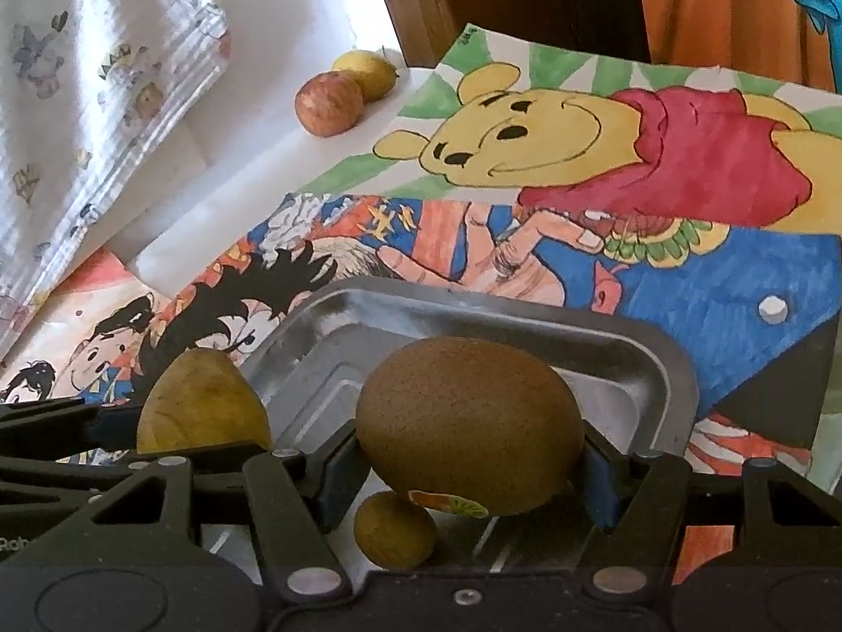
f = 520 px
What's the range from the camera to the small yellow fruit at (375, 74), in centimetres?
48.3 cm.
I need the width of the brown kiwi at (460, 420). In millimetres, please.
55 mm.
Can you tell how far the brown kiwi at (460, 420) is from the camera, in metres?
0.112 m.
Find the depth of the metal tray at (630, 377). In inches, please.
7.1 in.
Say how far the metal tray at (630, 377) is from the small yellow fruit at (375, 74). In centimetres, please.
42.6 cm.
